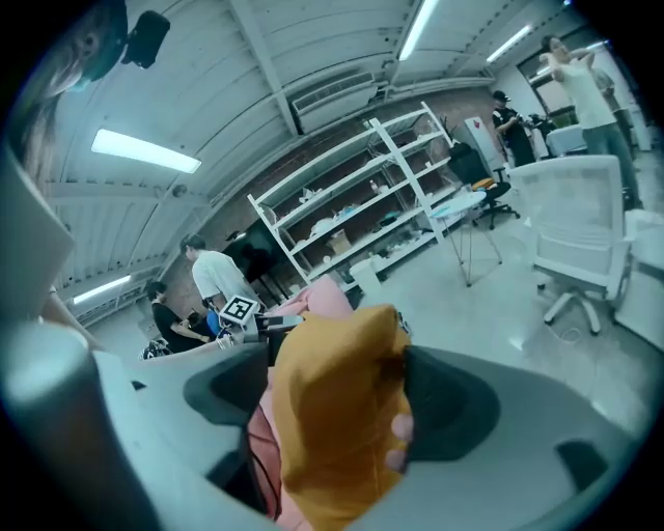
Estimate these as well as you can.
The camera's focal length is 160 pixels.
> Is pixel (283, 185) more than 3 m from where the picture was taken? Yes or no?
No
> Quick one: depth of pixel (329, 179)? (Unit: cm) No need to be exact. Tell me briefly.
In camera coordinates, pixel (329, 179) has a depth of 233 cm.
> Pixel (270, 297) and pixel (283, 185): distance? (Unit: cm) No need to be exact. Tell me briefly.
The segment joining pixel (270, 297) and pixel (283, 185) has a length of 187 cm.
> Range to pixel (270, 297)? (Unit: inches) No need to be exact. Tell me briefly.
In this image, the depth of pixel (270, 297) is roughly 106 in.
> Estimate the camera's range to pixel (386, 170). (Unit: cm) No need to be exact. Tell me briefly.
The distance between the lens and pixel (386, 170) is 229 cm.
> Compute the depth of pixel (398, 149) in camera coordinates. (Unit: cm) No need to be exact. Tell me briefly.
The range from the camera to pixel (398, 149) is 169 cm.
